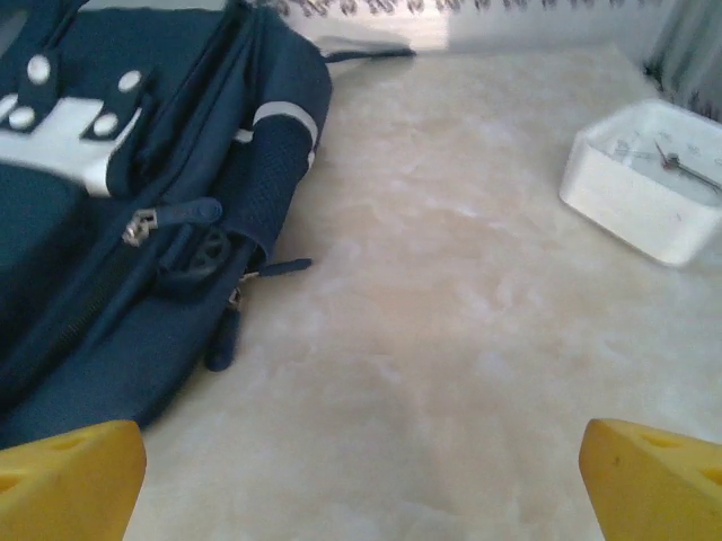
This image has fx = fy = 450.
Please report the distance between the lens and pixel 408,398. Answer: The z-distance from the camera to pixel 408,398 is 20.3 centimetres.
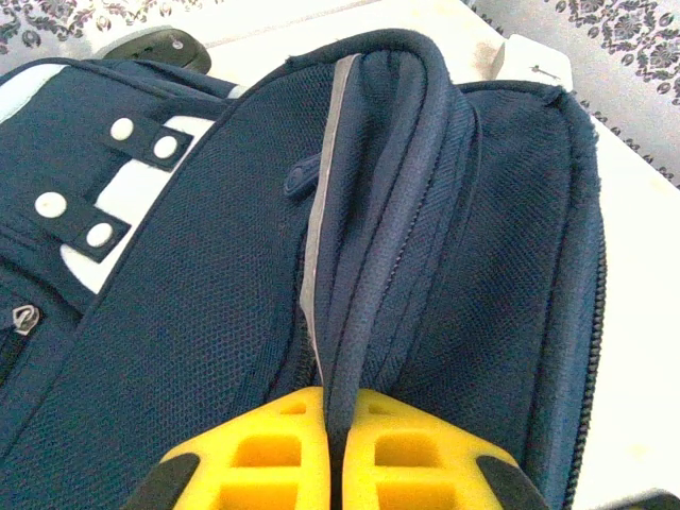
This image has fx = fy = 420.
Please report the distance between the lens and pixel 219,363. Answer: The z-distance from the camera to pixel 219,363 is 13.0 centimetres.
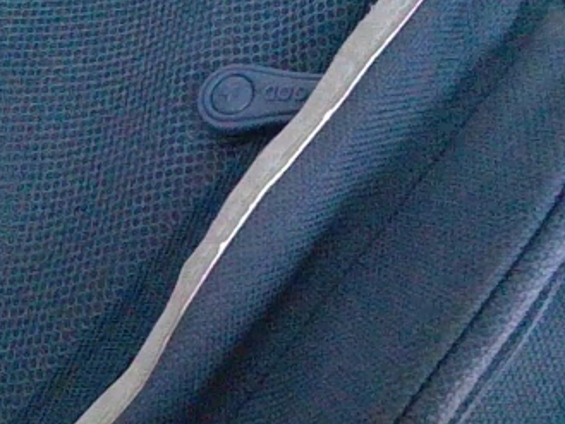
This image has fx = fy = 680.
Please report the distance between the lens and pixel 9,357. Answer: The z-distance from the camera to pixel 9,357 is 11.6 centimetres.
